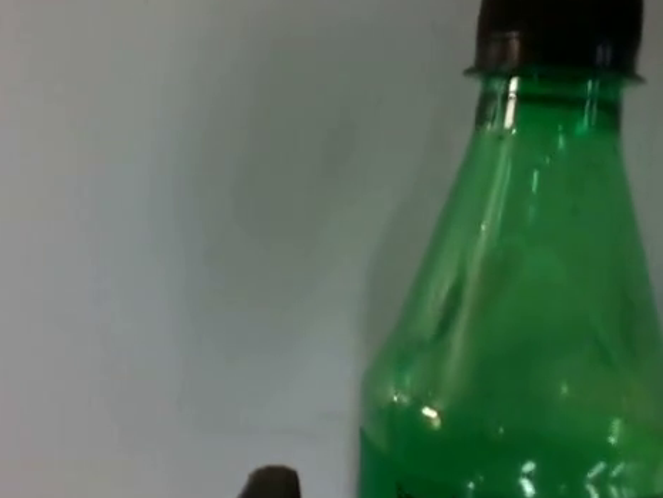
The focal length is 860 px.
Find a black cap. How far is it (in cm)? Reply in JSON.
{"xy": [555, 24], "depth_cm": 15.5}
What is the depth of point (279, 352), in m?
0.21
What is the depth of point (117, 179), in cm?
20.3
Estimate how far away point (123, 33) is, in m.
0.20
